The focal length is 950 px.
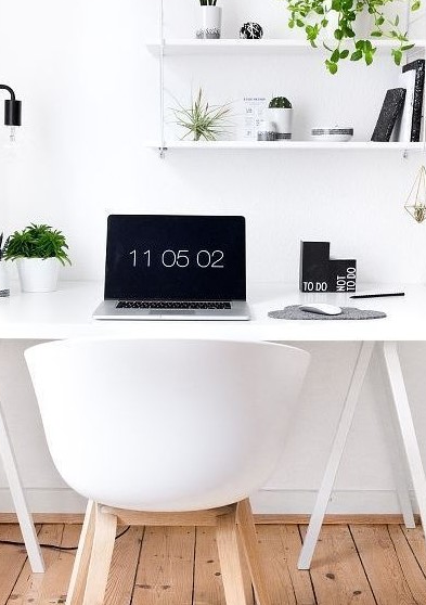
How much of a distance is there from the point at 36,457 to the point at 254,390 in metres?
1.44

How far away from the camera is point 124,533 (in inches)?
115

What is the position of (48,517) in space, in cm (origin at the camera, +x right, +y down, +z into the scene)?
(-53, 69, 303)

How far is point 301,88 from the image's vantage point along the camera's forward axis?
2.87 m

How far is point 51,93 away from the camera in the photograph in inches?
114

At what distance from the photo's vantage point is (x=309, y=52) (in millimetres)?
2813

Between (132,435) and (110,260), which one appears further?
(110,260)

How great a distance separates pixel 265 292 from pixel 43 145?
818 mm

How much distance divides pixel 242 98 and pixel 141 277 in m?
0.65

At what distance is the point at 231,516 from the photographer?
6.39 ft

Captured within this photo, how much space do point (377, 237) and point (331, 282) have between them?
28cm

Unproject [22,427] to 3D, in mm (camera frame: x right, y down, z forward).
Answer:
(-609, 399, 3025)

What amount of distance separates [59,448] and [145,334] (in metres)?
0.43

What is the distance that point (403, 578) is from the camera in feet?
8.63

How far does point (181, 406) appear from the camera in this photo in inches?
69.7

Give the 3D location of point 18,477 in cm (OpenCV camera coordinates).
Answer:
(-54, 49, 263)

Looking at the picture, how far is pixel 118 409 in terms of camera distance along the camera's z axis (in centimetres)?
177

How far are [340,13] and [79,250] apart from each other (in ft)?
3.45

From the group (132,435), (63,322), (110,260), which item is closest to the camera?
(132,435)

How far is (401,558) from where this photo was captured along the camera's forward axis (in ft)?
9.05

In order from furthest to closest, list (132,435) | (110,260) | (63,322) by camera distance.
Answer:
(110,260)
(63,322)
(132,435)

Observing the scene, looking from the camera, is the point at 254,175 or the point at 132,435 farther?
the point at 254,175
